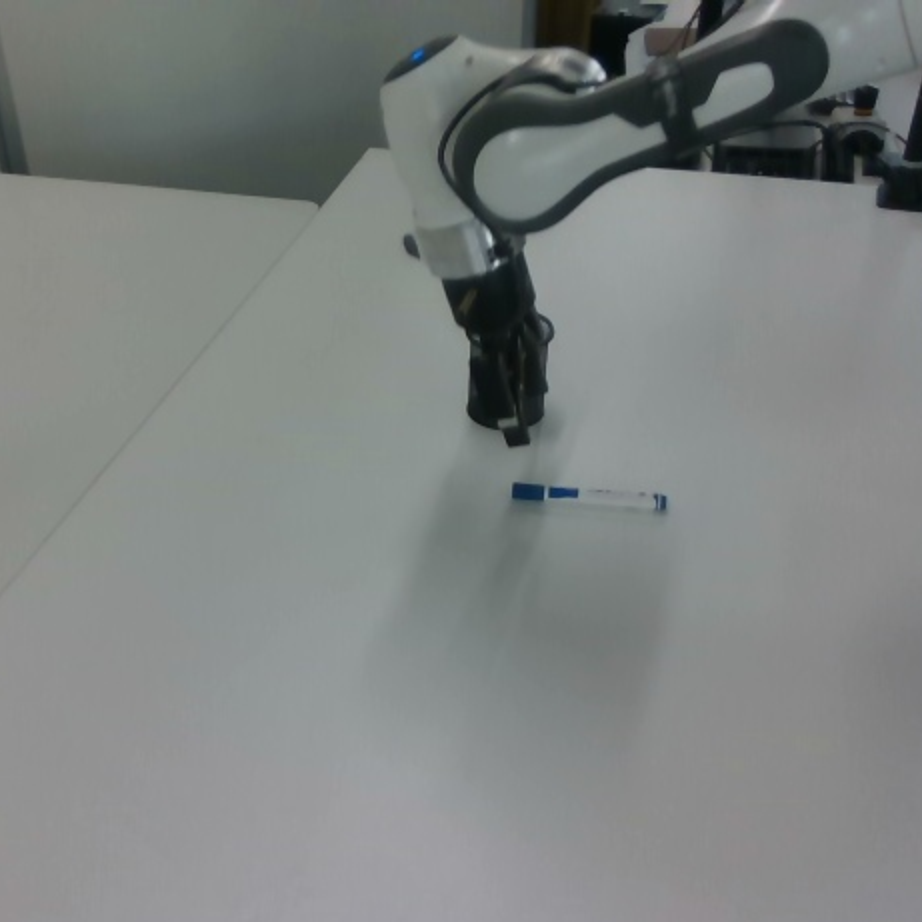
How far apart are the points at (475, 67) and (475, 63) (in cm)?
0.3
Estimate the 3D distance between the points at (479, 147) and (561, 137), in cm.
5.9
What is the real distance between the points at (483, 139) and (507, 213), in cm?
5.7
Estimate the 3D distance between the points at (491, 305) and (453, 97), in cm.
18.0
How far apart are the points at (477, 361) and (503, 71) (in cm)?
23.8
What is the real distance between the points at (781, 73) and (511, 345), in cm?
33.7
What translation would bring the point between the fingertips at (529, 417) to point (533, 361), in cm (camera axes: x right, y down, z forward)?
0.7, -5.4, 1.4
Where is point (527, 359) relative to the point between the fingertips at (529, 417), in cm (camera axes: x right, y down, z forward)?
0.1, -5.6, 1.6
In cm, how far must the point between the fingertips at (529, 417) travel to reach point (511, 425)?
6.2
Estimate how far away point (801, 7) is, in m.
0.811
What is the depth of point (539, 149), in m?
0.869
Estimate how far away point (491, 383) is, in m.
1.056
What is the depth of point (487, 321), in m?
1.061
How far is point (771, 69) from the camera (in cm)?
81.6
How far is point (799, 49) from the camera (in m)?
0.809
